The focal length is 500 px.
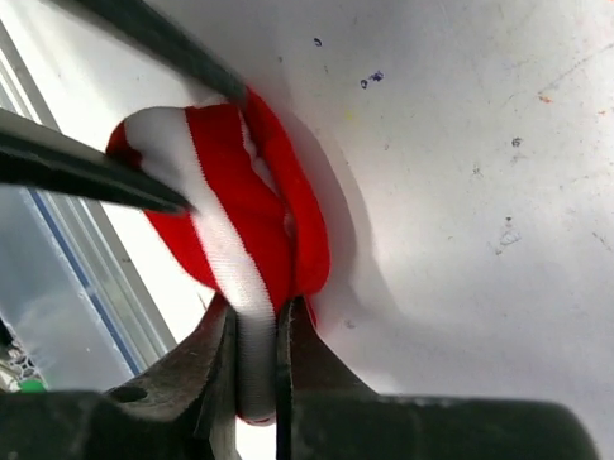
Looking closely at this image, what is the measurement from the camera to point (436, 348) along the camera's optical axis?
13.2cm

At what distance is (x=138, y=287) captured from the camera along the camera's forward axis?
261 millimetres

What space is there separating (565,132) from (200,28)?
0.097 m

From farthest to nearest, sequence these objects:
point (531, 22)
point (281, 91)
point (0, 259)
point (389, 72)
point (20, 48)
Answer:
point (0, 259) → point (20, 48) → point (281, 91) → point (389, 72) → point (531, 22)

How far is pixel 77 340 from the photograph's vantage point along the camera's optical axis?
40.0 centimetres

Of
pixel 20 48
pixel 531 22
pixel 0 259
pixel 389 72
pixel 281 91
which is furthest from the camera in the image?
pixel 0 259

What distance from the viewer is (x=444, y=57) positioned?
9.6 centimetres

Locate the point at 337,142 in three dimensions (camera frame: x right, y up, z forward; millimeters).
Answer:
(7, 22, 123)

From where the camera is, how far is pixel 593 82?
0.082 metres

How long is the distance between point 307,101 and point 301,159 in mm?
17

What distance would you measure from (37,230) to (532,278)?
326mm

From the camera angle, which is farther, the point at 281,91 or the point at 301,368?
the point at 281,91

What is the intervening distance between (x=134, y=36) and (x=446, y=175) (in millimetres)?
69

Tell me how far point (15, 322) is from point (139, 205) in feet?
1.958

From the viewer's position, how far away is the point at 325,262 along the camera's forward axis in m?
0.132

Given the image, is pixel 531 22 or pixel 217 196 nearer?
pixel 531 22

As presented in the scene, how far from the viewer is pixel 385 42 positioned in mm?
103

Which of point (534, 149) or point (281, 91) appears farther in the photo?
point (281, 91)

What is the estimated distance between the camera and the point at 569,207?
0.093 m

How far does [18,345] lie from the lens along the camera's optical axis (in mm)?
671

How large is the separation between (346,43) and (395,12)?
1.4cm

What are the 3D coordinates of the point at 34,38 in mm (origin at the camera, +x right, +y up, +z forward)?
(-119, 84, 211)

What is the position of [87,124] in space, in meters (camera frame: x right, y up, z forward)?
(-0.096, 0.046, 0.214)
